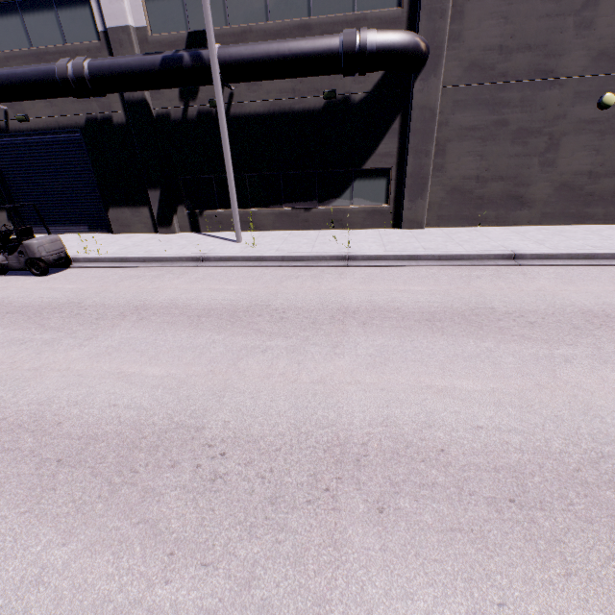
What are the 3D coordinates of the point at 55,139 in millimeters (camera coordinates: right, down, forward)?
(-11170, -7426, 13617)

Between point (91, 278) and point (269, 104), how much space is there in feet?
29.4

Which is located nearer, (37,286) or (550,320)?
(550,320)

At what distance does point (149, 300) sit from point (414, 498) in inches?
292

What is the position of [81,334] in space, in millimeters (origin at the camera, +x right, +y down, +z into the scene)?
(-4743, 574, 6445)

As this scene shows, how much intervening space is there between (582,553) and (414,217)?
1183 centimetres

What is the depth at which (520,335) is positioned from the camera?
5664mm

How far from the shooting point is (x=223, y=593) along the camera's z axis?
246 cm

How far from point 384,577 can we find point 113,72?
15095 millimetres

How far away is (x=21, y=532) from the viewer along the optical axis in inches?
116

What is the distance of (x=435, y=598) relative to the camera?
238 cm

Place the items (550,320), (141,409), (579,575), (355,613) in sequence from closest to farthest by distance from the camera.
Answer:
1. (355,613)
2. (579,575)
3. (141,409)
4. (550,320)

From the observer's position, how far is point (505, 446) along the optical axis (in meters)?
3.56

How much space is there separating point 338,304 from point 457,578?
5.30m

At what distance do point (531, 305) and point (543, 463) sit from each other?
450 cm

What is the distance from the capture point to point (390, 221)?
509 inches

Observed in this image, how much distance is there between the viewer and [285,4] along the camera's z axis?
34.7 ft

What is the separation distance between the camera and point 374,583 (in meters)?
2.47

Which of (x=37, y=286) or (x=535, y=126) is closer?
(x=37, y=286)

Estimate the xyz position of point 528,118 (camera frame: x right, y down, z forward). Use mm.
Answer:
(7923, -6755, 11000)

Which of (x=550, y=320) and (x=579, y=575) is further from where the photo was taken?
(x=550, y=320)

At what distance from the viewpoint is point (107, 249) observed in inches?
478

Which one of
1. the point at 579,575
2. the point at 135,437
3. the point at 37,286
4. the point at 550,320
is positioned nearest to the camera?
the point at 579,575
